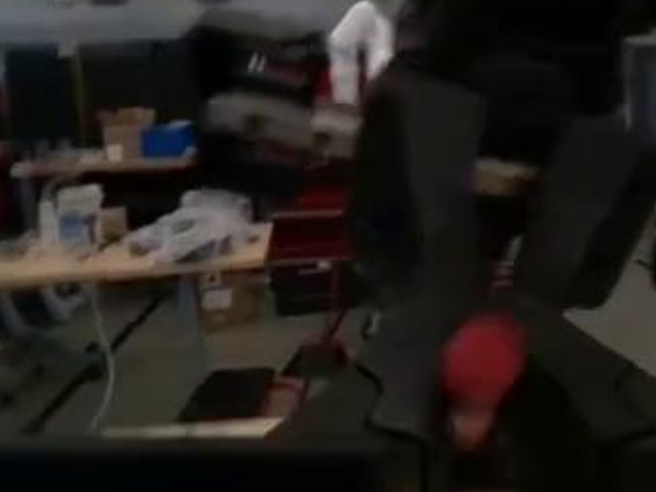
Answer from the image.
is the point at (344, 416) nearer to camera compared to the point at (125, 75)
yes
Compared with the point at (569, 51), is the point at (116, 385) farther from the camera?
yes
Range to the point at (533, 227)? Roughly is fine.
Somewhere near 15 centimetres.
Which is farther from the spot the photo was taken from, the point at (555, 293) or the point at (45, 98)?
Farther: the point at (45, 98)
